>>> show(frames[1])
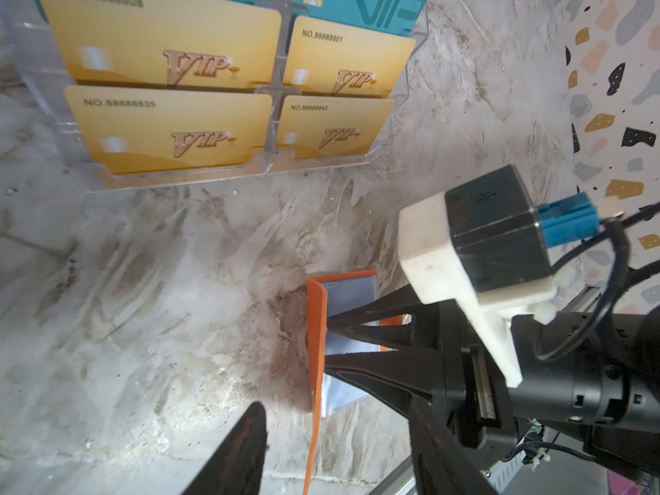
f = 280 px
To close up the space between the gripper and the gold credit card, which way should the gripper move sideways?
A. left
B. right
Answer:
A
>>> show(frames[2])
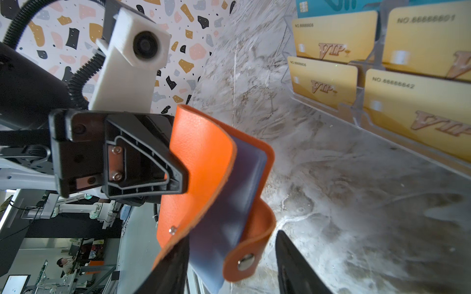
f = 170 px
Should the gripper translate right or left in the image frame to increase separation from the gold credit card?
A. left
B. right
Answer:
A
